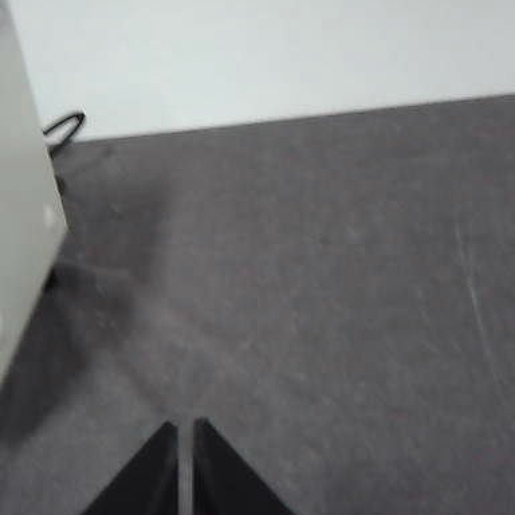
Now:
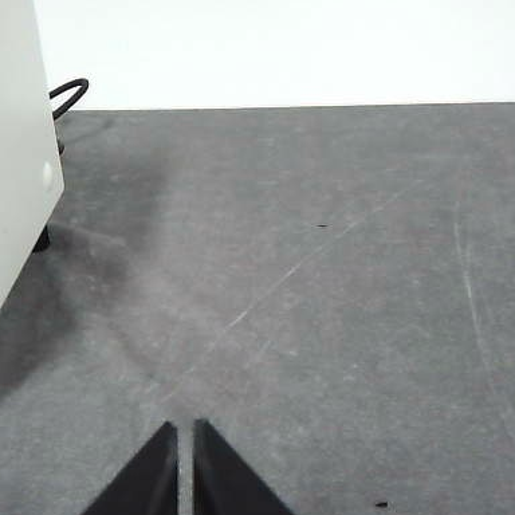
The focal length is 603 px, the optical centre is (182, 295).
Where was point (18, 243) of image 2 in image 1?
[23, 289]
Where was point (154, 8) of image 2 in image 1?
[143, 37]
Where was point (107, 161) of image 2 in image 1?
[109, 192]
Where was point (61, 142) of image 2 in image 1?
[60, 178]
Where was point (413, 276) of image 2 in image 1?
[417, 287]
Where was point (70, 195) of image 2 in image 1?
[73, 230]
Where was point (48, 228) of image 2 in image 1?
[54, 267]
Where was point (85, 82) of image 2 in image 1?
[80, 115]
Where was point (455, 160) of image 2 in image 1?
[453, 160]
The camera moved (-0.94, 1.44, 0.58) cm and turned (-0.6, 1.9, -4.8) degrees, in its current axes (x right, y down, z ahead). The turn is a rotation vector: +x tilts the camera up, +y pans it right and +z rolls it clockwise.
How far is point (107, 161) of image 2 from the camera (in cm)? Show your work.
In image 1: (109, 192)
Lens distortion: small
Corrected for the turn = (109, 192) rotated by (0.6, -1.9, 4.8) degrees = (98, 178)
Shift in y = 178 − 161 = 17 px
Pixels from centre = 178 − 295 = -117 px
Depth = (focal length × move down − pixels from centre × move ahead) ÷ shift = (603 × 1.44 − (-117) × 0.58) ÷ 17 = (868.32 − (-67.86)) ÷ 17 = 936.18 ÷ 17 = 55.1 cm
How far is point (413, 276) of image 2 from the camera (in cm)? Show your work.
In image 1: (417, 287)
Lens distortion: small
Corrected for the turn = (417, 287) rotated by (0.6, -1.9, 4.8) degrees = (394, 299)
Shift in y = 299 − 276 = 23 px
Pixels from centre = 299 − 295 = 4 px
Depth = (focal length × move down − pixels from centre × move ahead) ÷ shift = (603 × 1.44 − 4 × 0.58) ÷ 23 = (868.32 − 2.32) ÷ 23 = 866 ÷ 23 = 37.7 cm
